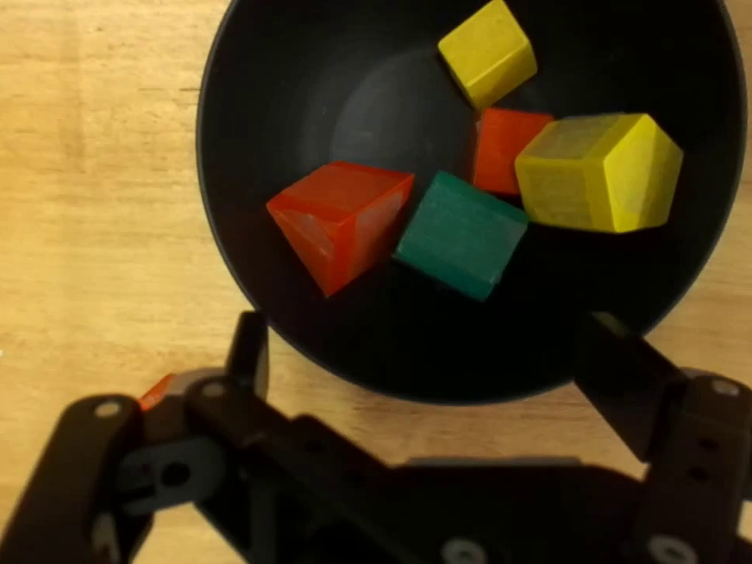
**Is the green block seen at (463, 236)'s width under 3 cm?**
no

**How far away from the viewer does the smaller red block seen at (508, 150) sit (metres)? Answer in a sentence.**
The depth of the smaller red block seen at (508, 150) is 0.227 m.

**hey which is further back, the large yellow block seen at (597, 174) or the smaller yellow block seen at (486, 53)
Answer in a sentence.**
Between the large yellow block seen at (597, 174) and the smaller yellow block seen at (486, 53), the greater distance from the camera belongs to the smaller yellow block.

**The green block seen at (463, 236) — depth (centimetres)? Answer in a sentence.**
The distance from the camera to the green block seen at (463, 236) is 22.1 cm.

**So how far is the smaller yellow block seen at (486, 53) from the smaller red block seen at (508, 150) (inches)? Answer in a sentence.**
Measured point to point, the smaller yellow block seen at (486, 53) and the smaller red block seen at (508, 150) are 1.5 in apart.

